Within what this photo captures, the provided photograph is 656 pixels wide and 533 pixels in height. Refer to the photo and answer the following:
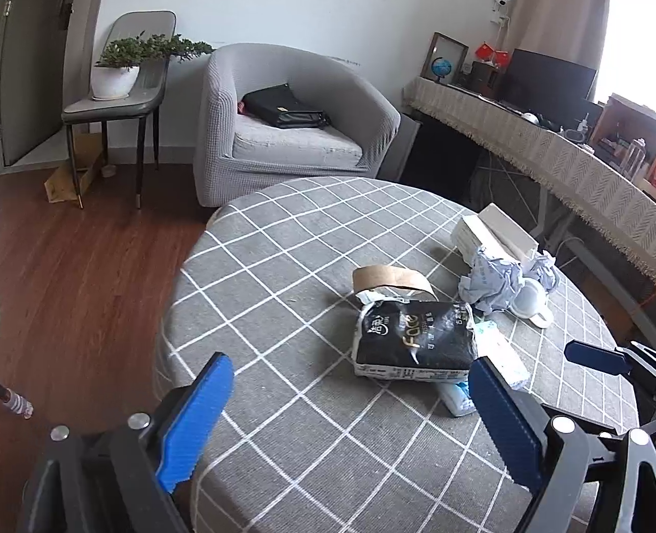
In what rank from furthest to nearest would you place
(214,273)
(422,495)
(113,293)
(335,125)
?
1. (335,125)
2. (113,293)
3. (214,273)
4. (422,495)

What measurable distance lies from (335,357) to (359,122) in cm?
112.5

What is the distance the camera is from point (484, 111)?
1.04m

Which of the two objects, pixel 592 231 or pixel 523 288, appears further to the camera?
pixel 592 231

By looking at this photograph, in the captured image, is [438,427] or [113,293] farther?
[113,293]

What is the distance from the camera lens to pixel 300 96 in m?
1.27

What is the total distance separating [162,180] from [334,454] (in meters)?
1.49

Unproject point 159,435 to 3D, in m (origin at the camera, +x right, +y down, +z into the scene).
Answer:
(-0.045, 0.044, 0.065)

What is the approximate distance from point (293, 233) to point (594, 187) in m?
0.89

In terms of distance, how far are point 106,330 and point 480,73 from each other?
201.7cm

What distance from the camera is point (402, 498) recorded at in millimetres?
122

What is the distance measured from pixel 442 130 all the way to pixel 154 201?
139.7 cm

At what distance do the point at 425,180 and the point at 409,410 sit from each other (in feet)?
5.24

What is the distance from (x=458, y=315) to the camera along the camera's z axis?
18.4 centimetres

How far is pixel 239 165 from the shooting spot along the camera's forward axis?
3.114 feet

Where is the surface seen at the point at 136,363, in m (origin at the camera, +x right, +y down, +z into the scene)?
(-0.469, 0.230, 0.635)

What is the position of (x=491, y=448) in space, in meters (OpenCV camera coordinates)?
(0.099, 0.113, 0.150)

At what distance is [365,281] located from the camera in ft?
0.70

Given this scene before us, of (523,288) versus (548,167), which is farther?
(548,167)

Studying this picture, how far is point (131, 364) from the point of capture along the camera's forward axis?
0.63m

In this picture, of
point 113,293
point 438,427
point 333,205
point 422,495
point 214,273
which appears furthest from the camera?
point 113,293

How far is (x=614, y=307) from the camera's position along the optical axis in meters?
0.75

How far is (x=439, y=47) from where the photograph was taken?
1.33m
